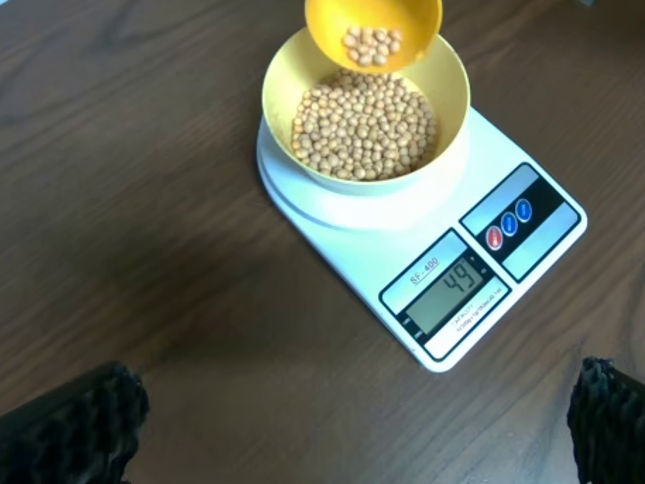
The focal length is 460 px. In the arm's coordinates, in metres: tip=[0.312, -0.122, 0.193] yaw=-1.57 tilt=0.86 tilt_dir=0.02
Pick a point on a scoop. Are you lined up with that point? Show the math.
Scoop: pixel (367, 2)
Going straight down, the gripper lands at: (363, 415)
Gap right in the image ≈ 0.002 m
Gap up in the image ≈ 0.185 m
Image right, in the arm's axes = (cos(yaw), sin(yaw)) = (cos(-1.57), sin(-1.57)) = (0.001, -1.000)
Image up, in the arm's axes = (-sin(yaw), cos(yaw)) = (1.000, 0.001)
Move = gap right · image right + gap up · image up = 0.002 · (0.001, -1.000) + 0.185 · (1.000, 0.001) = (0.185, -0.002) m
Goal = tip + move = (0.312, -0.122) + (0.185, -0.002) = (0.497, -0.124) m
Length of the move = √(0.185² + (-0.002)²) = 0.185 m
Lined up (within 0.02 m)? 0.185 ≥ 0.02, so no
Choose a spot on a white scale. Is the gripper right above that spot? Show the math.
White scale: pixel (439, 249)
Going straight down, the gripper lands at: (363, 415)
Gap right in the image ≈ 0.048 m
Gap up in the image ≈ 0.099 m
Image right, in the arm's axes = (cos(yaw), sin(yaw)) = (cos(-1.57), sin(-1.57)) = (0.001, -1.000)
Image up, in the arm's axes = (-sin(yaw), cos(yaw)) = (1.000, 0.001)
Move = gap right · image right + gap up · image up = 0.048 · (0.001, -1.000) + 0.099 · (1.000, 0.001) = (0.099, -0.048) m
Goal = tip + move = (0.312, -0.122) + (0.099, -0.048) = (0.411, -0.170) m
Length of the move = √(0.099² + (-0.048)²) = 0.110 m
Lined up (within 0.02 m)? 0.110 ≥ 0.02, so no
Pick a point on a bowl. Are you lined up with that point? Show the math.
Bowl: pixel (302, 67)
Going straight down, the gripper lands at: (363, 415)
Gap right in the image ≈ -0.040 m
Gap up in the image ≈ 0.204 m
Image right, in the arm's axes = (cos(yaw), sin(yaw)) = (cos(-1.57), sin(-1.57)) = (0.001, -1.000)
Image up, in the arm's axes = (-sin(yaw), cos(yaw)) = (1.000, 0.001)
Move = gap right · image right + gap up · image up = -0.040 · (0.001, -1.000) + 0.204 · (1.000, 0.001) = (0.204, 0.040) m
Goal = tip + move = (0.312, -0.122) + (0.204, 0.040) = (0.516, -0.082) m
Length of the move = √(0.204² + 0.040²) = 0.208 m
Lined up (within 0.02 m)? 0.208 ≥ 0.02, so no
